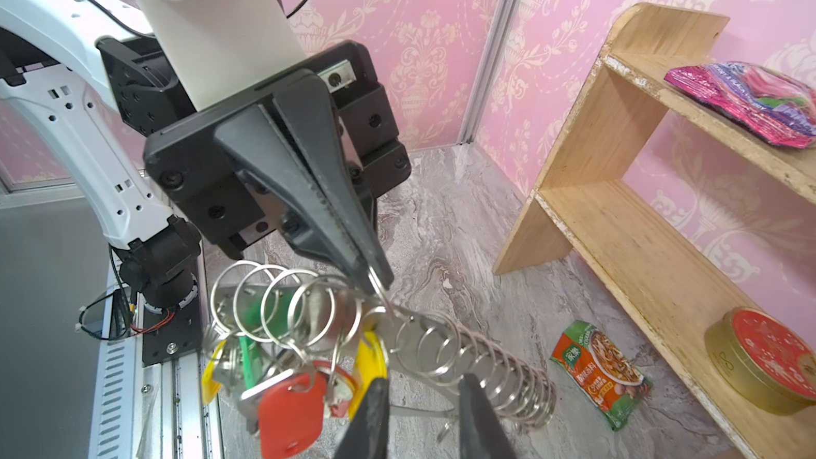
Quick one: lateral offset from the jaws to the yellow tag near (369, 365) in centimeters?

1.5 centimetres to the left

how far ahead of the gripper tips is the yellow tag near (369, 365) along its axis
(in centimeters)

1.0 centimetres

